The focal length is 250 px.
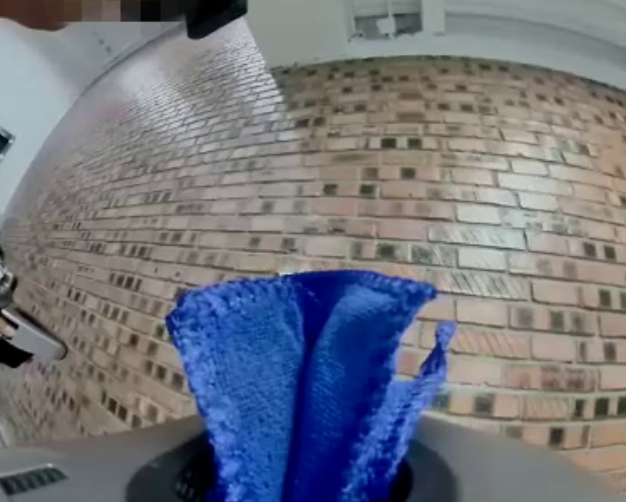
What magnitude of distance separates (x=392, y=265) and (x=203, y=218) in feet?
2.000

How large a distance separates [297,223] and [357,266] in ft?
0.689

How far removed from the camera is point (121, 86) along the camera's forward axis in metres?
1.979

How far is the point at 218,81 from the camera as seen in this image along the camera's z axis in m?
1.207

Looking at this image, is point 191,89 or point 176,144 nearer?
point 176,144

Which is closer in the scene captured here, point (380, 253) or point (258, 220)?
point (380, 253)

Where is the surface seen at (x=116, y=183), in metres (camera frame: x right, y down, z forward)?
(-1.016, -0.374, 1.109)

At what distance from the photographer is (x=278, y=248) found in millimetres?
673

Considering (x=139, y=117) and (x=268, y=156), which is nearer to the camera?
(x=268, y=156)

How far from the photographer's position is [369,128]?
762 mm

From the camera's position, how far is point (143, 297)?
74.4 centimetres

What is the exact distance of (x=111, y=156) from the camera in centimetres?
127.8

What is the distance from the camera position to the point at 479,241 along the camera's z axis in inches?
21.04

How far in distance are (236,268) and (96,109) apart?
2864 mm

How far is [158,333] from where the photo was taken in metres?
0.669

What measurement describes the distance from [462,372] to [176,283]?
0.800m

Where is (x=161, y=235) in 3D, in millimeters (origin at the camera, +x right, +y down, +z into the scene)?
(-545, -66, 833)

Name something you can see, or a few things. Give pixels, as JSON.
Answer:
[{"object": "blue cloth", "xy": [283, 372]}]
